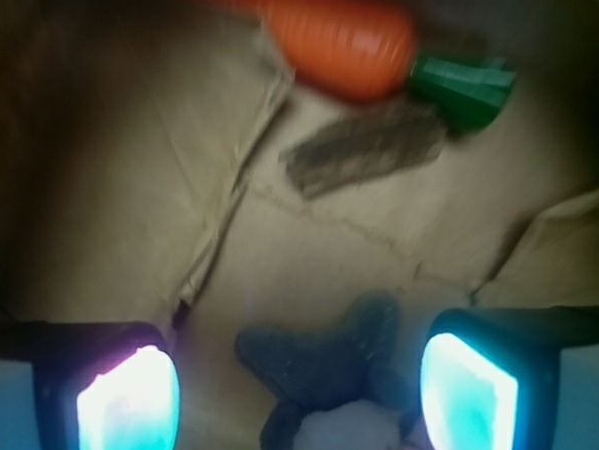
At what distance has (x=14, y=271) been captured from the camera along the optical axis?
0.13 meters

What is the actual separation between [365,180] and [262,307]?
6.1 cm

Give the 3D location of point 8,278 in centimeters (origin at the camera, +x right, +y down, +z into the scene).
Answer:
(-12.3, 2.3, 12.7)

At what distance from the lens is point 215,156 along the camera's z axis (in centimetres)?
12.1

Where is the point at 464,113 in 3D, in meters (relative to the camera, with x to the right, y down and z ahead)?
(0.051, -0.034, 0.103)

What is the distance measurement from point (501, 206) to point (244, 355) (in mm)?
108

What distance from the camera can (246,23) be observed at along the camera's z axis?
0.11 m

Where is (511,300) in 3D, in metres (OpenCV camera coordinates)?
(0.078, 0.028, 0.122)

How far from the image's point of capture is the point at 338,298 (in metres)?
0.13

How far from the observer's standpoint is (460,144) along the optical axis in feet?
0.39

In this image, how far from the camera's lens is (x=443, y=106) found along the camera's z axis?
105 mm

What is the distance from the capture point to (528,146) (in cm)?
11.8

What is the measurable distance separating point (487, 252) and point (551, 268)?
0.078ft

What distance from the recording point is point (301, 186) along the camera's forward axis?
0.11m

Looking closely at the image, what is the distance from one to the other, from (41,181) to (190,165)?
0.06 m

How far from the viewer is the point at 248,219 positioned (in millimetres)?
125

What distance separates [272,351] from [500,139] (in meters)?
0.11

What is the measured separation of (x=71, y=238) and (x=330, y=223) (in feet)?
0.34
